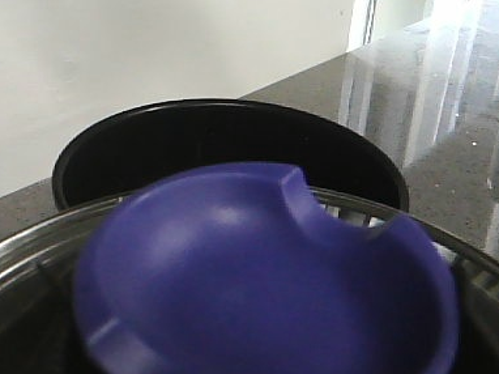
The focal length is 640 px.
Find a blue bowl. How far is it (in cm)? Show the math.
Pixel: (263, 322)
Edge pixels: (75, 307), (456, 307)
Size in the image = 456 - 75 = 381 px
Actual size ≈ 5.9 cm
Distance from the camera = focal length × actual size / size in the image = 640 × 5.9 / 381 = 9.9 cm
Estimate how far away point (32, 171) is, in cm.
54.0
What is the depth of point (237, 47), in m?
0.710
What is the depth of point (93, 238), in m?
0.110
